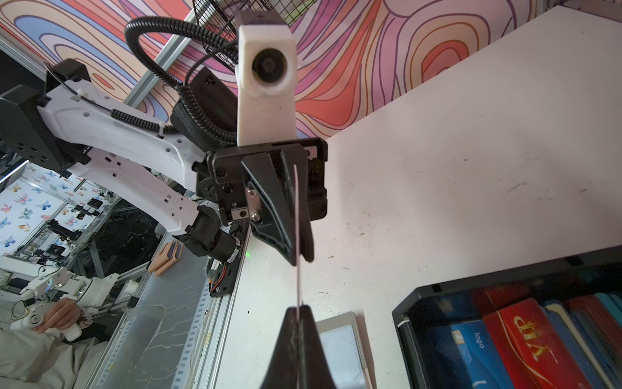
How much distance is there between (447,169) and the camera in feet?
1.12

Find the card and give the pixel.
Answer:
[297, 216]

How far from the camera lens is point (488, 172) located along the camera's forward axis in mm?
303

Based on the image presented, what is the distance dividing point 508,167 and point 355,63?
1.275 ft

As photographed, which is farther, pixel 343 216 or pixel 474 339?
pixel 343 216

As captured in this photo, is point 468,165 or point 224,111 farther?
point 468,165

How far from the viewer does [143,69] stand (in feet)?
1.81

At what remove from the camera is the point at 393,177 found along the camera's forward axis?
395 millimetres

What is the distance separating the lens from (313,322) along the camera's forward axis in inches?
3.08

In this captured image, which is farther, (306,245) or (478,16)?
(478,16)

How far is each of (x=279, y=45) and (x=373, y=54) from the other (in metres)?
0.48

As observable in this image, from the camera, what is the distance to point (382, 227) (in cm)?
35.1

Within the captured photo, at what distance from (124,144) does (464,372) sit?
0.44 meters

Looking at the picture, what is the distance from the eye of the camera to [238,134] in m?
0.18

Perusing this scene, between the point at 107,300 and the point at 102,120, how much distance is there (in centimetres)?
89.0

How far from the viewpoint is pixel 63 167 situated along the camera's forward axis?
29.0cm

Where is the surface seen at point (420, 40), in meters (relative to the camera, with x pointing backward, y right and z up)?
(-0.495, 0.273, 0.326)

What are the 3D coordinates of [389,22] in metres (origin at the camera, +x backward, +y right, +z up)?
(-0.477, 0.195, 0.352)
